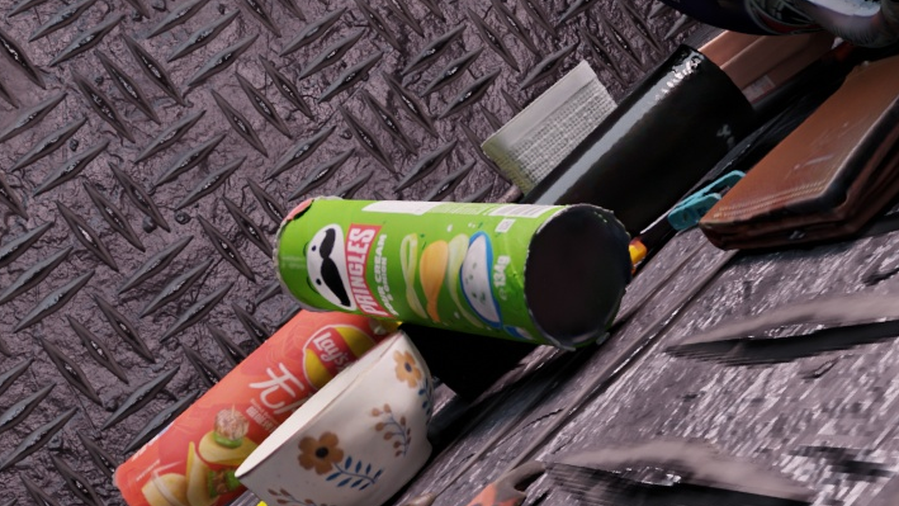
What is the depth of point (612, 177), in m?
0.676
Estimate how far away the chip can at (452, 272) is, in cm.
62.5
